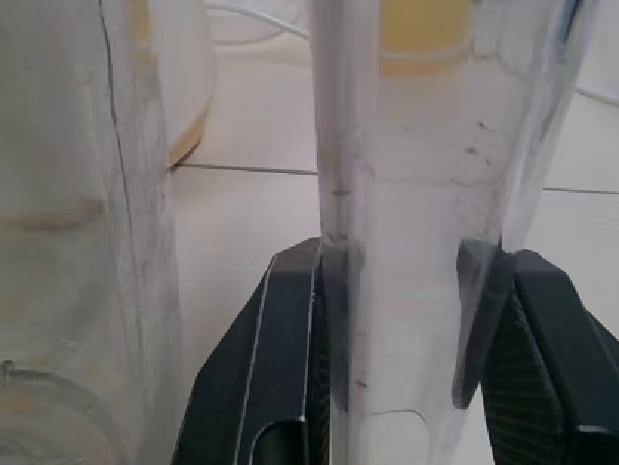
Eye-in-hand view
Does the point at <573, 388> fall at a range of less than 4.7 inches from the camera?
Yes.
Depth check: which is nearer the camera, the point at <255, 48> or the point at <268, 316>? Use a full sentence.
Between the point at <268, 316> and the point at <255, 48>, the nearer to the camera turns out to be the point at <268, 316>.
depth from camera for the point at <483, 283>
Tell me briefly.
The point at <483, 283> is at a depth of 3 inches.
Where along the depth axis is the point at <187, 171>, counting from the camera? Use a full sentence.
From the viewpoint of this photo, the point at <187, 171> is 10 inches away.
